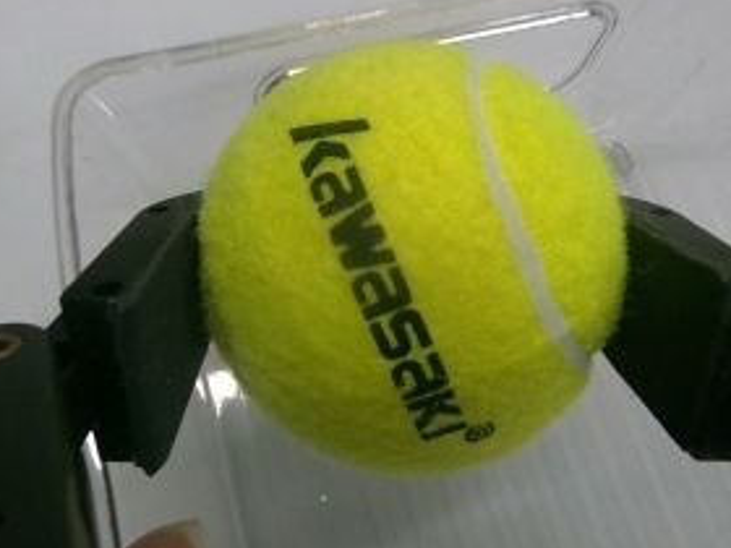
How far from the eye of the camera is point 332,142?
78mm

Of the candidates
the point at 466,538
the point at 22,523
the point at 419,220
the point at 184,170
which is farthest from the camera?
the point at 184,170

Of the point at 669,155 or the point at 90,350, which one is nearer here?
the point at 90,350

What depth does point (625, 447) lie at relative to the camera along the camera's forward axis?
0.516 feet

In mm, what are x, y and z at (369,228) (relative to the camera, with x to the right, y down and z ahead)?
(1, -6, 75)

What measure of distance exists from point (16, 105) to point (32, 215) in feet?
0.143

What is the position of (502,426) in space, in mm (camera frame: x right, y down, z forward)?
(21, 23, 85)

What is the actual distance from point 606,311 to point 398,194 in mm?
38

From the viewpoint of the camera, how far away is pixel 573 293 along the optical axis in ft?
0.261

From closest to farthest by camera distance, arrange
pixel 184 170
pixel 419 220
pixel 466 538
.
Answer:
pixel 419 220, pixel 466 538, pixel 184 170

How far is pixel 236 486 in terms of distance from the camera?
150 millimetres

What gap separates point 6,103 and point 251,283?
0.168 meters

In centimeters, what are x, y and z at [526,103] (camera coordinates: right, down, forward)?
(2.3, -2.5, 8.3)

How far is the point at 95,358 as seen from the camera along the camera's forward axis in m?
0.076

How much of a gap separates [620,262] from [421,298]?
0.035 m

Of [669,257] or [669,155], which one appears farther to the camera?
[669,155]

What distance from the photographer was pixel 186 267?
0.094 meters

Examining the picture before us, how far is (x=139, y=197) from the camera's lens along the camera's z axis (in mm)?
178

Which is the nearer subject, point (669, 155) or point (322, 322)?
point (322, 322)

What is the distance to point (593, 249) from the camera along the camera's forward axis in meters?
0.082

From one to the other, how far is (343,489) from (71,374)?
93mm

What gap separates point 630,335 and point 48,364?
0.296 ft

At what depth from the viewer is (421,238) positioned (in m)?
0.075
